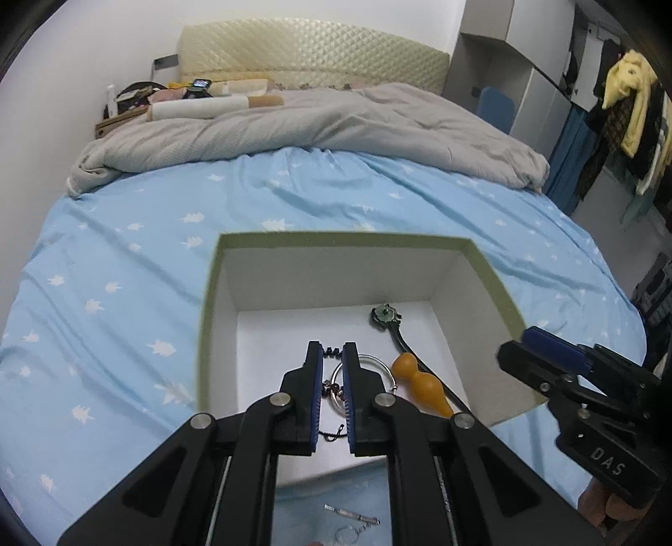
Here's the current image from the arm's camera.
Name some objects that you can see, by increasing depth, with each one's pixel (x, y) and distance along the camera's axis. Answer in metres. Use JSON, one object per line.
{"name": "silver bangle", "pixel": [338, 405], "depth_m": 0.219}
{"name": "orange gourd", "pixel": [425, 388], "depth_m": 0.220}
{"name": "white box", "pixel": [269, 295], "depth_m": 0.253}
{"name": "white fabric roll", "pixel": [208, 108], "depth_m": 0.560}
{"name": "black smartwatch", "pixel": [198, 88], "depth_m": 0.792}
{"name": "gray blanket", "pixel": [410, 123], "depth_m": 0.799}
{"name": "blue chair", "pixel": [494, 107], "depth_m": 1.115}

